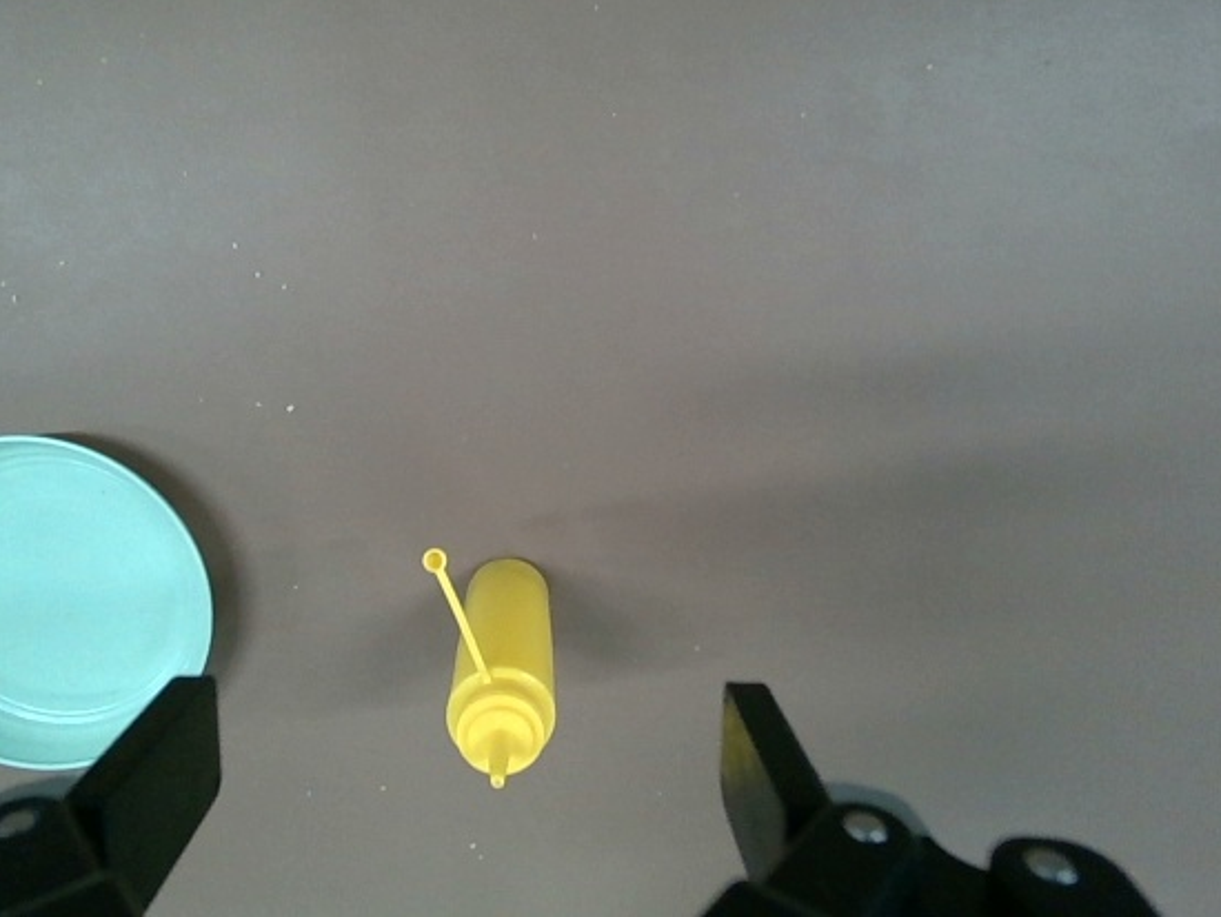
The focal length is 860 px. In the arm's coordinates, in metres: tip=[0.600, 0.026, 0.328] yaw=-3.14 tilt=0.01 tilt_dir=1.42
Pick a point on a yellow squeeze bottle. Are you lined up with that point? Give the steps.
Yellow squeeze bottle: pixel (502, 678)
Going straight down, the gripper lands at: (512, 421)
Error right in the picture ≈ -0.002 m
Error up in the picture ≈ -0.091 m
Picture right, in the arm's axes = (cos(yaw), sin(yaw)) = (cos(-3.14), sin(-3.14)) = (-1.000, -0.002)
Picture up, in the arm's axes = (-sin(yaw), cos(yaw)) = (0.002, -1.000)
Move = error right × picture right + error up × picture up = -0.002 × (-1.000, -0.002) + (-0.091) × (0.002, -1.000) = (0.002, 0.091) m
New position = tip + move = (0.600, 0.026) + (0.002, 0.091) = (0.602, 0.117) m
Length of the move = √(0.002² + 0.091²) = 0.091 m
Lined up (within 0.02 m)? 0.091 ≥ 0.02, so no
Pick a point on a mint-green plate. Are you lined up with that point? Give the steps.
Mint-green plate: pixel (34, 589)
Going straight down, the gripper lands at: (512, 421)
Error right in the picture ≈ -0.281 m
Error up in the picture ≈ -0.097 m
Picture right, in the arm's axes = (cos(yaw), sin(yaw)) = (cos(-3.14), sin(-3.14)) = (-1.000, -0.002)
Picture up, in the arm's axes = (-sin(yaw), cos(yaw)) = (0.002, -1.000)
Move = error right × picture right + error up × picture up = -0.281 × (-1.000, -0.002) + (-0.097) × (0.002, -1.000) = (0.281, 0.098) m
New position = tip + move = (0.600, 0.026) + (0.281, 0.098) = (0.881, 0.124) m
Length of the move = √(0.281² + 0.098²) = 0.298 m
Lined up (within 0.02 m)? 0.298 ≥ 0.02, so no
